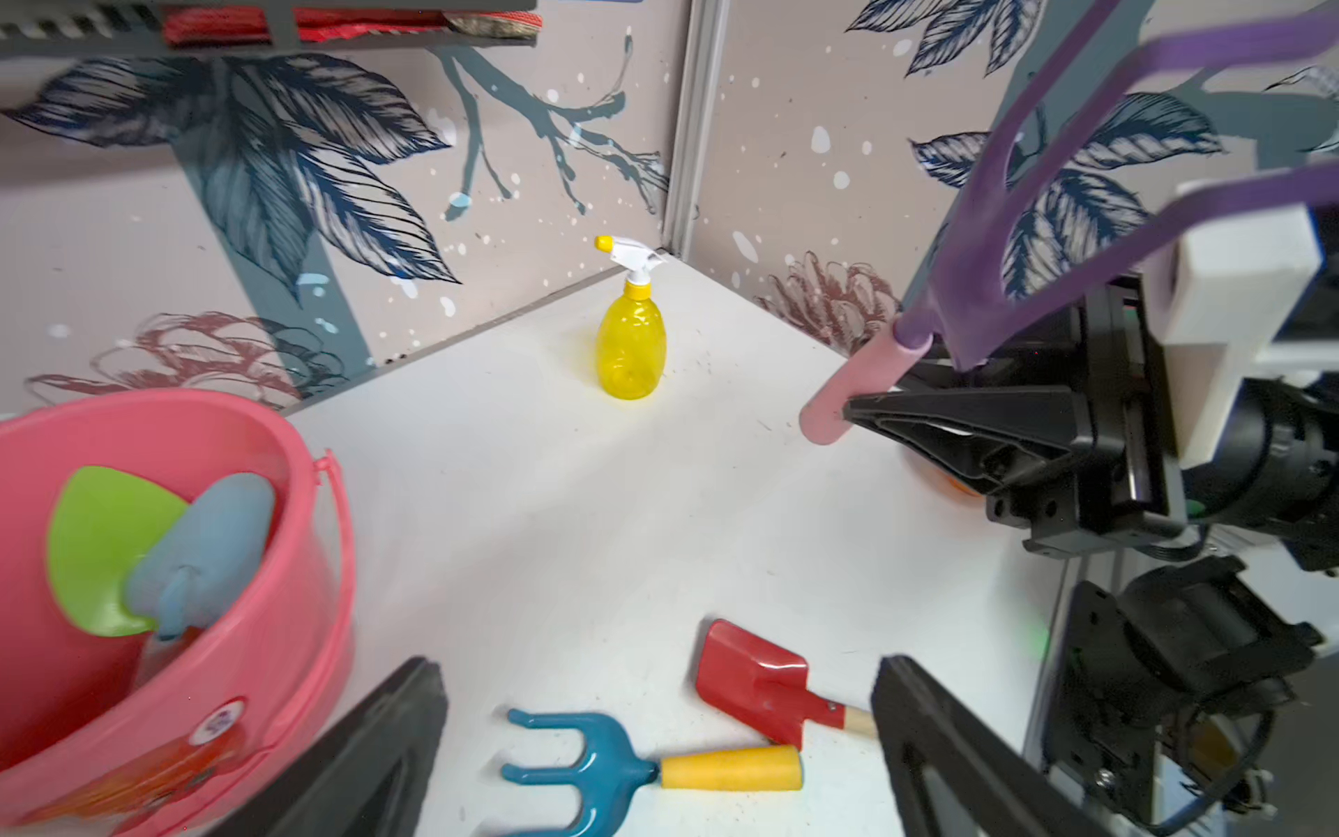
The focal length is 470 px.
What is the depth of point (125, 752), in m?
0.198
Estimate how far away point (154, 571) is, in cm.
28.5
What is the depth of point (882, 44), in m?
0.591
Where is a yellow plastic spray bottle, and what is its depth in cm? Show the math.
Pixel: (628, 349)
Edges: (631, 239), (631, 400)
Size in pixels = 400 - 239 = 161 px
True size ≈ 18.6 cm
Distance from the camera = focal length * true size / size in pixels = 470 * 18.6 / 161 = 54.3 cm
